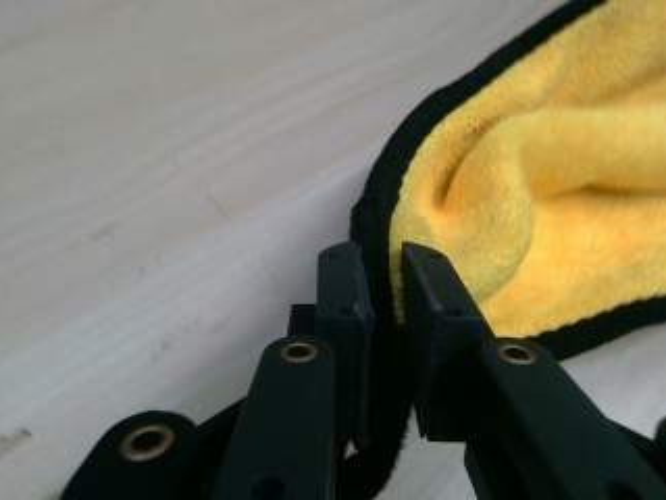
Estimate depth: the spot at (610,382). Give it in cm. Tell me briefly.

Relative to the camera, the spot at (610,382) sits at a depth of 17.3 cm.

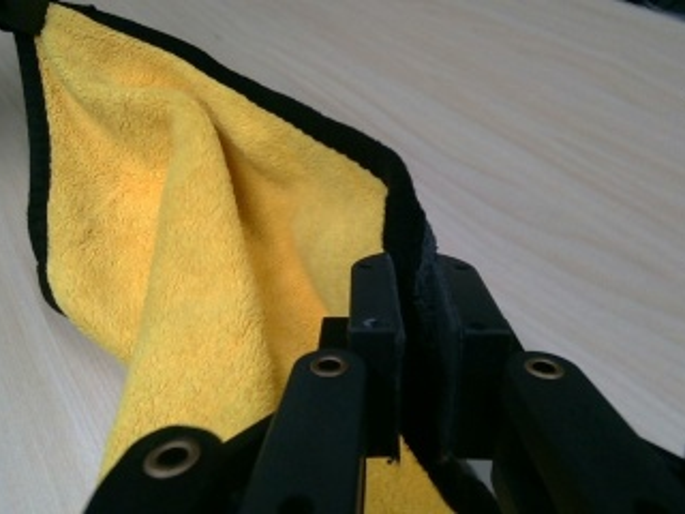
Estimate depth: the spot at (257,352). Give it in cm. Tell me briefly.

Relative to the camera, the spot at (257,352) sits at a depth of 16.6 cm.

